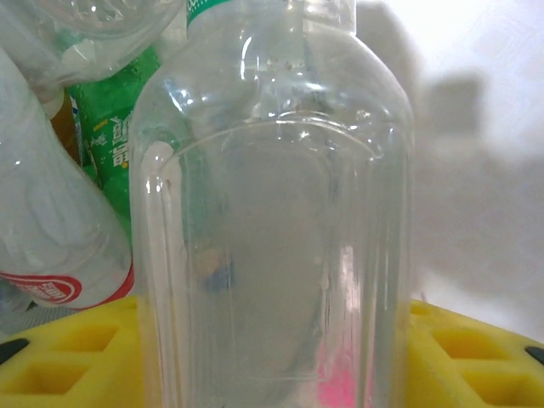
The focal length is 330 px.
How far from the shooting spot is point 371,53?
0.37 metres

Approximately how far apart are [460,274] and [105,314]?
461mm

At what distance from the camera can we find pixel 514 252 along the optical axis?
0.39 metres

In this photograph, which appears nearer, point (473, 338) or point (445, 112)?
point (473, 338)

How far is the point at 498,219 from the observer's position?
38.2cm

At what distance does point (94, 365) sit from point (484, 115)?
0.41 metres

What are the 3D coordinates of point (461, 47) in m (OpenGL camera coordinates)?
(0.193, 0.158, -0.334)

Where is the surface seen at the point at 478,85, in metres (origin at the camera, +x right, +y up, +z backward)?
(0.214, 0.121, -0.340)

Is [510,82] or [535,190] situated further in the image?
[535,190]

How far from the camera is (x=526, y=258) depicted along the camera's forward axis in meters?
0.39

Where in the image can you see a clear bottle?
(272, 255)

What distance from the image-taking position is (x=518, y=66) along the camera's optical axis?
32.0 centimetres

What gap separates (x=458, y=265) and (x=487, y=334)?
413 mm

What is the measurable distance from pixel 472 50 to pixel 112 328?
395mm

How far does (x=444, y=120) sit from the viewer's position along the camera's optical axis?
367 millimetres

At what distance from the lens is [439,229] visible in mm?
419

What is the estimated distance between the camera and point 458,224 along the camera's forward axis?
1.330 ft
